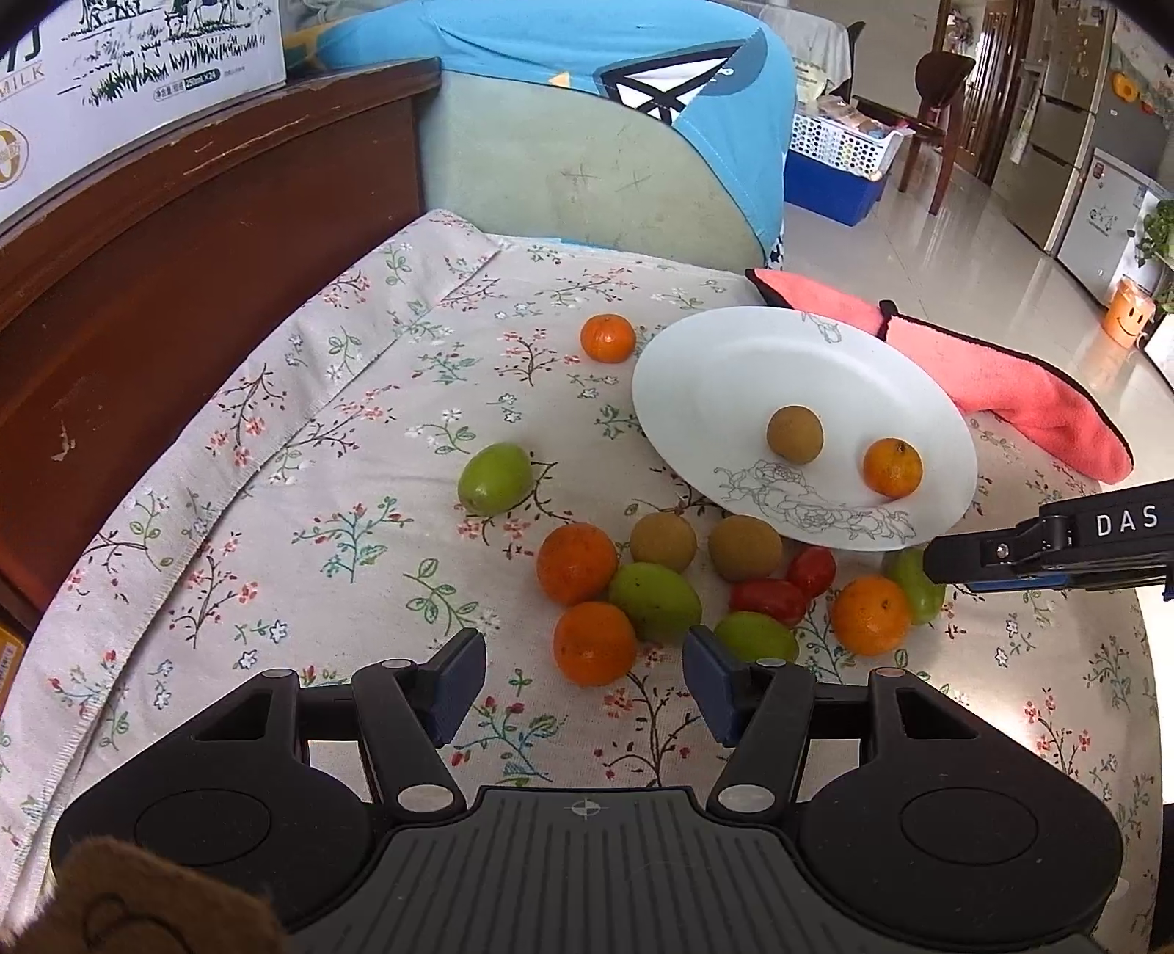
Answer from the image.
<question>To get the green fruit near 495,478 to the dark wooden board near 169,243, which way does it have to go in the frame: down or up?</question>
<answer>up</answer>
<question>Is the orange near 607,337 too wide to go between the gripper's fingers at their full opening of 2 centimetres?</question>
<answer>yes</answer>
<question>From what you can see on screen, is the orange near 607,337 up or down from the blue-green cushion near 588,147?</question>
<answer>down</answer>
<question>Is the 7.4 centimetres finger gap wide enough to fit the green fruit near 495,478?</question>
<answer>yes</answer>
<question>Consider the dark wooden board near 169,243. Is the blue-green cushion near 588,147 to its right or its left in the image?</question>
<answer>right</answer>
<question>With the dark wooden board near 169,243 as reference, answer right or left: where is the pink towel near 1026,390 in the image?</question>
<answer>right</answer>
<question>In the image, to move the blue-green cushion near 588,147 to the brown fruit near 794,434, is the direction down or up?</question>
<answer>down</answer>
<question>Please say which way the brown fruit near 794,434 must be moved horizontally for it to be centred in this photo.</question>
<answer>left</answer>
